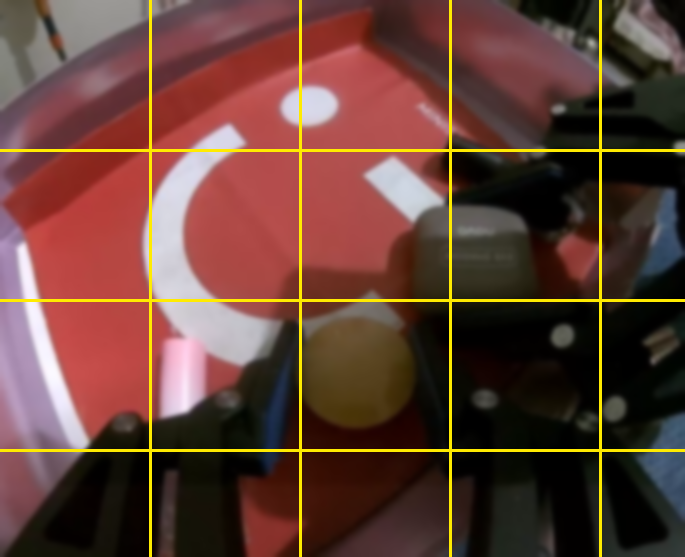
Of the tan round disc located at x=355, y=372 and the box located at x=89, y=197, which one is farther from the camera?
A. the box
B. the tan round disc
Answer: A. the box
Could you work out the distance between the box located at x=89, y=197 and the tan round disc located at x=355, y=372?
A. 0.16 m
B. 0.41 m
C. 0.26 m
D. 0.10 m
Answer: A. 0.16 m
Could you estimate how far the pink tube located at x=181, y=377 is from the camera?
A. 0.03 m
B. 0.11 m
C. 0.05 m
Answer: B. 0.11 m
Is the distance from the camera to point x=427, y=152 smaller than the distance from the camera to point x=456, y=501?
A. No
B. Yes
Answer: A. No
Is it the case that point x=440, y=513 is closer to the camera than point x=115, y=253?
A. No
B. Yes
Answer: B. Yes
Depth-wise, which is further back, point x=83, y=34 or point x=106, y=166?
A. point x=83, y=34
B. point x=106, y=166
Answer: A. point x=83, y=34
